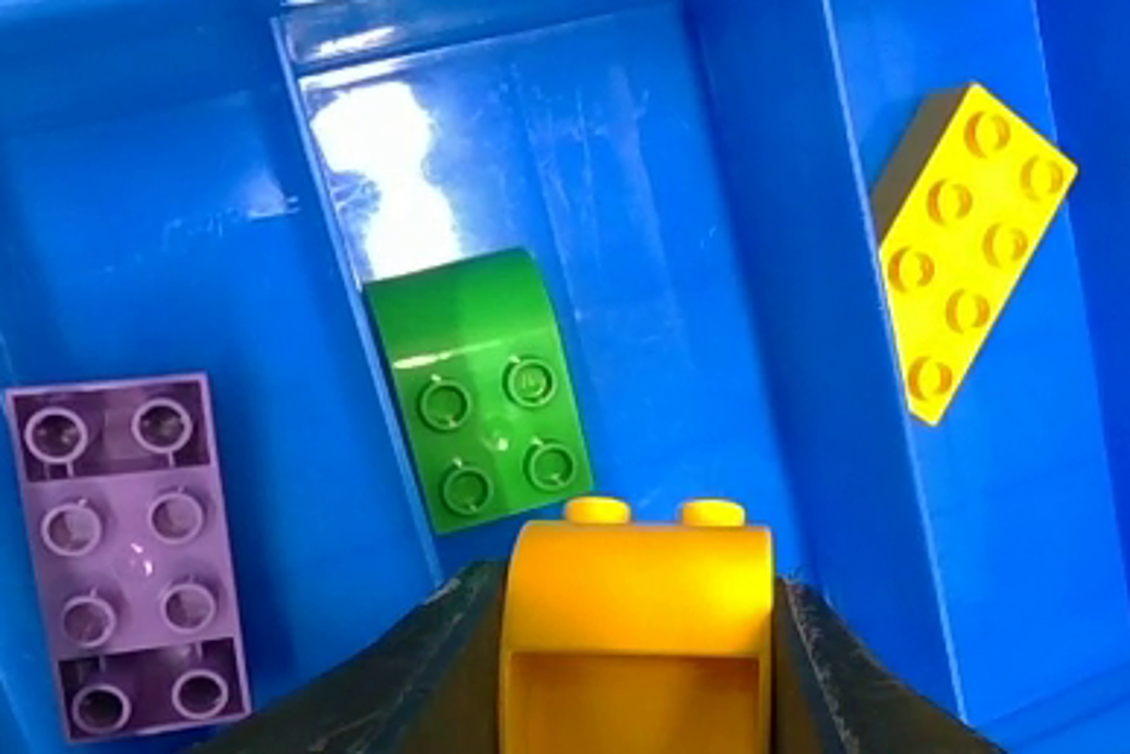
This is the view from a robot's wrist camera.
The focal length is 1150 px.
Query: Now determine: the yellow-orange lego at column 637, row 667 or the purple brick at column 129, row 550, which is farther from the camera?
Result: The purple brick.
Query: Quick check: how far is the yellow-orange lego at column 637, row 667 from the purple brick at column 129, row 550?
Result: 0.103 meters.
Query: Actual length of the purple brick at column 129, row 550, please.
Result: 0.061 meters.
